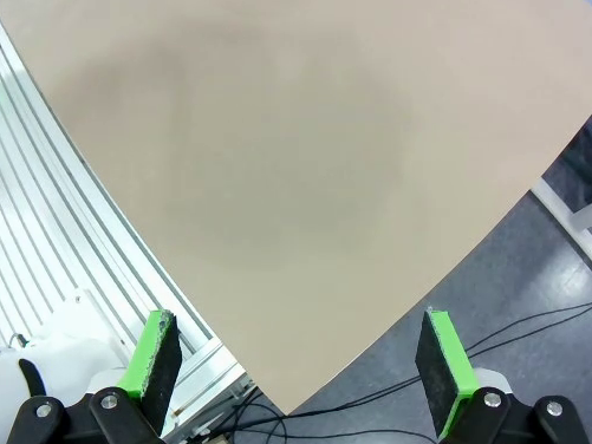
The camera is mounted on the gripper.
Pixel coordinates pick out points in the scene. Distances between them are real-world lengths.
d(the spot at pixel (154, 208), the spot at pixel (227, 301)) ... 12cm
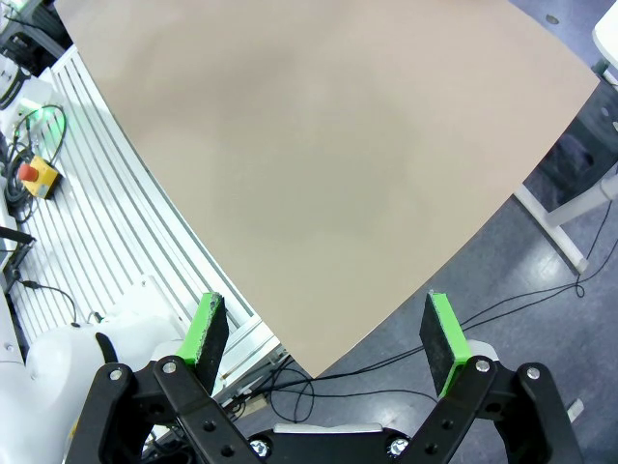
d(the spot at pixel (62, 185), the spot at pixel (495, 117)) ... 87cm
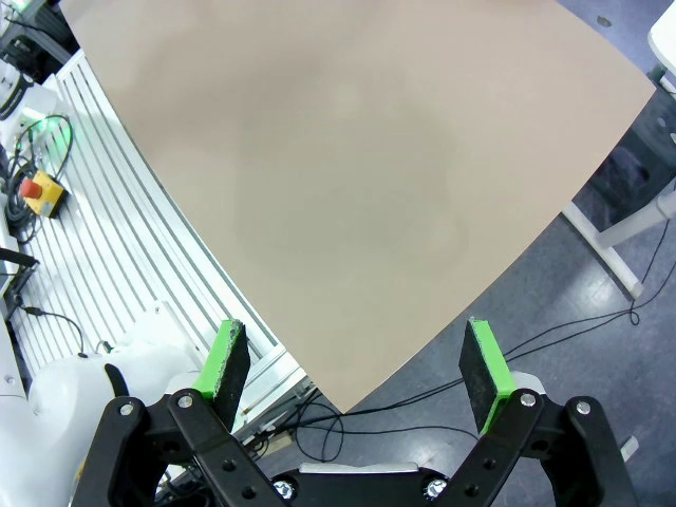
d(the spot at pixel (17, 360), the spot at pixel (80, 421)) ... 57cm
